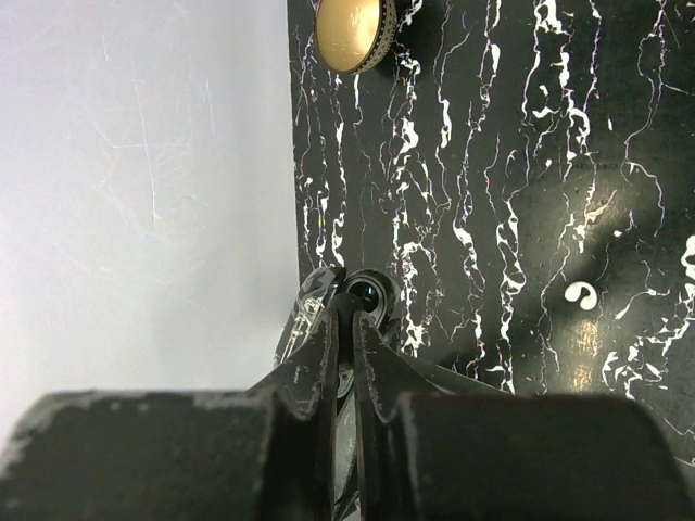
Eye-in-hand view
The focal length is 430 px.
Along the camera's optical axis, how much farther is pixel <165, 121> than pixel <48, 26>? 10.6 cm
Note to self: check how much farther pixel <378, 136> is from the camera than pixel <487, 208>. 9.2 cm
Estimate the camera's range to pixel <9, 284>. 50.0 cm
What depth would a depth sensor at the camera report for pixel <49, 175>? 50.6 cm
